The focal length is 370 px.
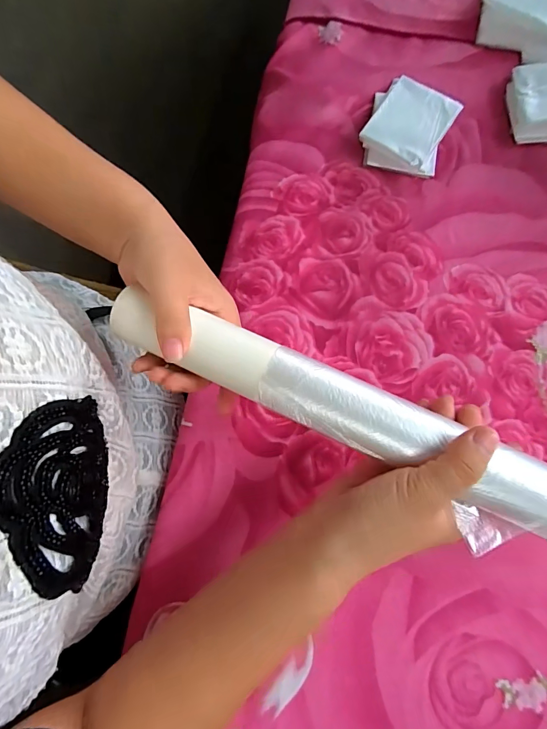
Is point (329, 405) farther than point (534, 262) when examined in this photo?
No

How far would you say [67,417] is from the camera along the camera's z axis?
20.7 centimetres

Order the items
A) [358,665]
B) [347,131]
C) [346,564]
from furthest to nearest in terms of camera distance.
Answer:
[347,131] → [358,665] → [346,564]

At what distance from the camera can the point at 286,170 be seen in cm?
36.7

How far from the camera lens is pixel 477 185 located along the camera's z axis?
1.143 feet

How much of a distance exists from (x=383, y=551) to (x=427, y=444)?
0.061 m

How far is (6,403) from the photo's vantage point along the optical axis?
0.592 ft

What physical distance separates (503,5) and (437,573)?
19.74 inches

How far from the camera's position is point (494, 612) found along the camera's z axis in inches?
10.81

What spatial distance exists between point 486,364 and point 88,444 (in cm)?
31.0

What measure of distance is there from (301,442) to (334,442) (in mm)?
28

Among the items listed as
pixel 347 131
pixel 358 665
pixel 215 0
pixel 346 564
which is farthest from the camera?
pixel 215 0

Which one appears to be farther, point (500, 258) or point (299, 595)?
point (500, 258)

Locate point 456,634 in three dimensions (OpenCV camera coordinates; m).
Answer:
(0.141, 0.208, 0.274)

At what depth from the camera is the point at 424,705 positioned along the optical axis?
0.263 metres

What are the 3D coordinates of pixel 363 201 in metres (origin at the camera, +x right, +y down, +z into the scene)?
(0.085, -0.151, 0.351)

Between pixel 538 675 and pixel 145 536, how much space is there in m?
0.325

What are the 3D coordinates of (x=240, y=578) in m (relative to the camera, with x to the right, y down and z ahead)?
(-0.019, 0.129, 0.220)

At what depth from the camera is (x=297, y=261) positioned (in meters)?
0.345

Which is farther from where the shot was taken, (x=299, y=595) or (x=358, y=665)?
(x=358, y=665)

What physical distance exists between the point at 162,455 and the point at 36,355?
16.7 cm

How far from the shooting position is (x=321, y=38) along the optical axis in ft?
1.285

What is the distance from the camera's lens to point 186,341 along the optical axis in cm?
22.4
